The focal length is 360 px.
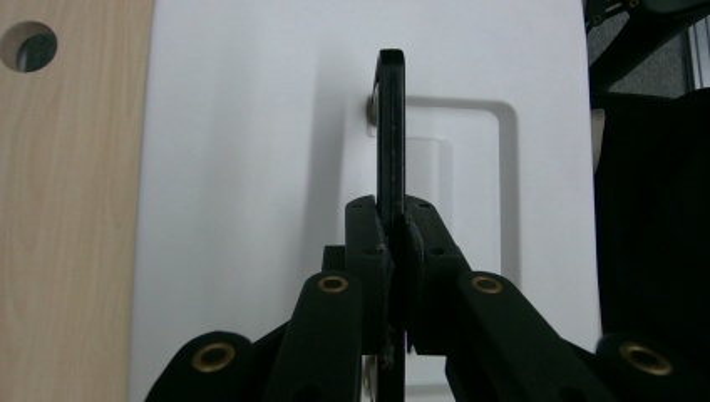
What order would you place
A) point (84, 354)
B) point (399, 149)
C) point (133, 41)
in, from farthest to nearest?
point (133, 41) → point (84, 354) → point (399, 149)

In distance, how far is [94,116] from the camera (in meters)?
0.32

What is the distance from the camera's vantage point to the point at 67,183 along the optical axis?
0.31 m

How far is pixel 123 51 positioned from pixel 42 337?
0.26 metres

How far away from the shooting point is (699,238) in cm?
34.0

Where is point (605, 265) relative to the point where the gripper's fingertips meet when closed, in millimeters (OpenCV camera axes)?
(255, 61, 268)

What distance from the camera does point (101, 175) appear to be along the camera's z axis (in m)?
0.32

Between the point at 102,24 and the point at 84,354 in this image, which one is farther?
the point at 102,24

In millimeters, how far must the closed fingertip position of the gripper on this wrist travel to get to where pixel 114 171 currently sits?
301

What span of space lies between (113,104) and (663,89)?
4.650ft

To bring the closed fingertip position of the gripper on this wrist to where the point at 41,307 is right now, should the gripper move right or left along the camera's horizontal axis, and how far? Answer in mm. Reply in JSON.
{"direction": "left", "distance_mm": 267}

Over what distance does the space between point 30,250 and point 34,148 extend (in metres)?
0.09

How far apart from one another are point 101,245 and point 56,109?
0.429ft

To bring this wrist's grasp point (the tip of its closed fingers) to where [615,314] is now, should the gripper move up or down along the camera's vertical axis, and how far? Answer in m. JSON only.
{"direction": "down", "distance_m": 0.111}

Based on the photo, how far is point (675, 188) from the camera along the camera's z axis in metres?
0.36

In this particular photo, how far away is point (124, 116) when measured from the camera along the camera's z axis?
12.75 inches

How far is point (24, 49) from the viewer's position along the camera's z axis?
337 millimetres

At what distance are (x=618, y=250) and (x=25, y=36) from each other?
614 millimetres

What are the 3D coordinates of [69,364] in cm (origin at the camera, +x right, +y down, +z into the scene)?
(-23.0, 13.1, 29.1)

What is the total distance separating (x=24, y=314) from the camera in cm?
29.5

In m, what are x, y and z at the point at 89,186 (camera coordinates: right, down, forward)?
(-0.230, -0.013, 0.313)

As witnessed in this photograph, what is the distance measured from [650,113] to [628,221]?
15.5 cm

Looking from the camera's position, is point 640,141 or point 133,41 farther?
point 640,141

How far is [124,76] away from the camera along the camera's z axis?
32.9 cm

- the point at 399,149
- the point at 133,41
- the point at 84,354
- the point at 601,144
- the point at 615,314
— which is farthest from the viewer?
the point at 601,144

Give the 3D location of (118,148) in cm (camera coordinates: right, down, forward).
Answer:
(-21.0, -4.7, 31.9)

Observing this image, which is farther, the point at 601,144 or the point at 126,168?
the point at 601,144
